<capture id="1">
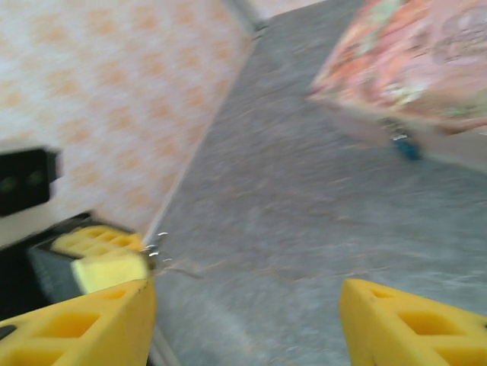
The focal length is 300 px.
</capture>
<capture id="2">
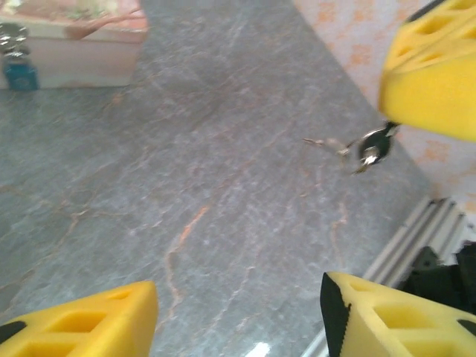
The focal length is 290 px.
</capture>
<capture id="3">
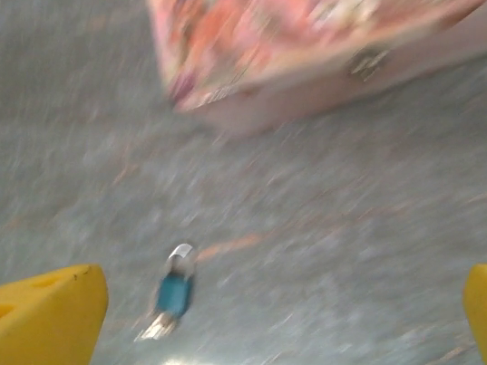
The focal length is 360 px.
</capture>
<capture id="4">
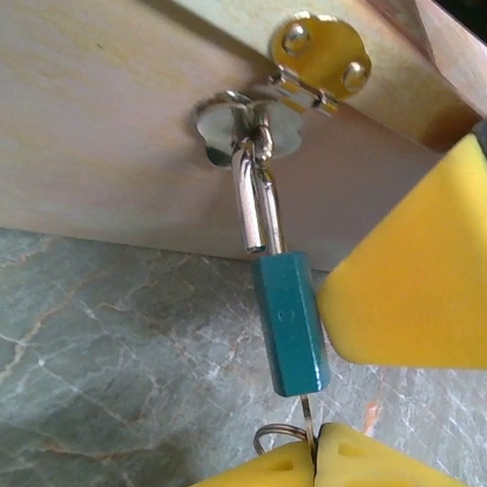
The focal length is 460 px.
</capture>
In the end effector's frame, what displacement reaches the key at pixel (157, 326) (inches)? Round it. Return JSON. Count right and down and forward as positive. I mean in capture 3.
{"right_in": -4, "down_in": 7, "forward_in": 5}
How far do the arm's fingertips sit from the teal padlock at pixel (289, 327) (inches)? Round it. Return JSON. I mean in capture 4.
{"answer_in": 1}
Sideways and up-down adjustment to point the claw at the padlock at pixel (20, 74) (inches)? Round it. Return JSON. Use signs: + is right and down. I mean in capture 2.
{"right_in": -8, "down_in": -2}
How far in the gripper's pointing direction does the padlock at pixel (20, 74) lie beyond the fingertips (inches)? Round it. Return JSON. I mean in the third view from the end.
{"answer_in": 8}
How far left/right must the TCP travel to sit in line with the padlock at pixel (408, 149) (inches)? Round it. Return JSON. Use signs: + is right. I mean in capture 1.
{"right_in": 7}
